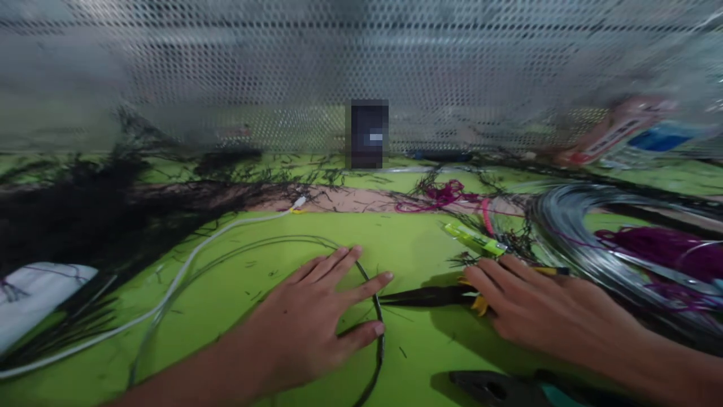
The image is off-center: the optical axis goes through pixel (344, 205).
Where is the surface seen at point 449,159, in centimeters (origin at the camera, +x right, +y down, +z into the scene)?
(26.6, -15.4, 46.1)

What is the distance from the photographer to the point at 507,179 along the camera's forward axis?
0.405m

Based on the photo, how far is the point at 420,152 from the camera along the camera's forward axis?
471 mm

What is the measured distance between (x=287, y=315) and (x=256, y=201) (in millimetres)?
252

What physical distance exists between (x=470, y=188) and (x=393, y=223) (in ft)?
0.699

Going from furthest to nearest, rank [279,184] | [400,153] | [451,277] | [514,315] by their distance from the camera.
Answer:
[400,153] → [279,184] → [451,277] → [514,315]

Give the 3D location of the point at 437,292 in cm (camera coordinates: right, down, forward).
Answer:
(10.5, 13.0, 20.7)

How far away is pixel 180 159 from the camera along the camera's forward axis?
0.460 meters

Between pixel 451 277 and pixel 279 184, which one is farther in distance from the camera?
pixel 279 184

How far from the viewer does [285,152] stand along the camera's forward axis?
486mm

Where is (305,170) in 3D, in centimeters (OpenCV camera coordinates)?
(-8.9, -10.6, 42.0)

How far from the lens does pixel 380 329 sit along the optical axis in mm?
181

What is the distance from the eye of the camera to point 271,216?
309 millimetres

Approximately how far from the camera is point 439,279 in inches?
9.00

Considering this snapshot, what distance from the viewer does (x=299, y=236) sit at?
0.274m

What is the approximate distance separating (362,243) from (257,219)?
0.178 meters

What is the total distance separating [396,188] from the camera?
0.375 metres

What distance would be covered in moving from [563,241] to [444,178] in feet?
0.722

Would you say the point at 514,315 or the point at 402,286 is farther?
the point at 402,286

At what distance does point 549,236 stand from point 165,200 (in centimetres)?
63.4

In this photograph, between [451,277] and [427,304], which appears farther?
[451,277]

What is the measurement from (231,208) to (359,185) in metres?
0.249

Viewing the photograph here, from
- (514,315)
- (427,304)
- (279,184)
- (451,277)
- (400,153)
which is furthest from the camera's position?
(400,153)
